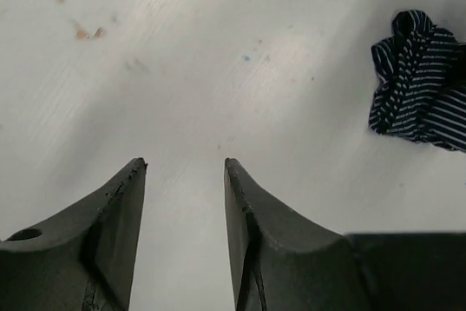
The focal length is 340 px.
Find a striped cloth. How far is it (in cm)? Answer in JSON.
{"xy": [418, 109], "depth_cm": 30.0}
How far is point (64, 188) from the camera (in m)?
0.263
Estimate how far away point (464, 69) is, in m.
0.289
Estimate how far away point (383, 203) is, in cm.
33.1
